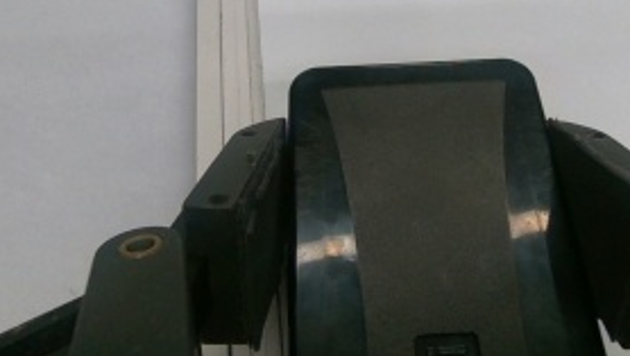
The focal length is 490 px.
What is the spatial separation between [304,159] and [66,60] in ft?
0.335

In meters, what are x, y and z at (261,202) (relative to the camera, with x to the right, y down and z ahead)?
(-0.008, 0.004, 0.080)

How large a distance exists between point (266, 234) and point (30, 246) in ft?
0.255

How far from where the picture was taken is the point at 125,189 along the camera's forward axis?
0.437 ft

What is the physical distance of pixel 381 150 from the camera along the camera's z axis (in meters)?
0.086

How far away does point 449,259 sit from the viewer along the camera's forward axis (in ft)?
0.254

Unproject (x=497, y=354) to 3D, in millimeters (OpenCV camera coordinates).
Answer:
(27, 26, 71)

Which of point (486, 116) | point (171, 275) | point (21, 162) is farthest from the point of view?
point (21, 162)

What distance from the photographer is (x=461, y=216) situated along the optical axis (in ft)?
0.264

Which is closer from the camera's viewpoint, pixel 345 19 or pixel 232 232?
pixel 232 232

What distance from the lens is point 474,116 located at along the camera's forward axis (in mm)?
88

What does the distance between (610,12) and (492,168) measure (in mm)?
100

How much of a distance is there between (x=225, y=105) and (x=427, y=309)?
3.03 inches

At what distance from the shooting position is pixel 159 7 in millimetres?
159

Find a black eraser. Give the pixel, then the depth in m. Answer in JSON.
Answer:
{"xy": [411, 218], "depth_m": 0.081}

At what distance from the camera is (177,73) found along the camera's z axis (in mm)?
148

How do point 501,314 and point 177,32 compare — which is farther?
point 177,32

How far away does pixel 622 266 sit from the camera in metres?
0.071
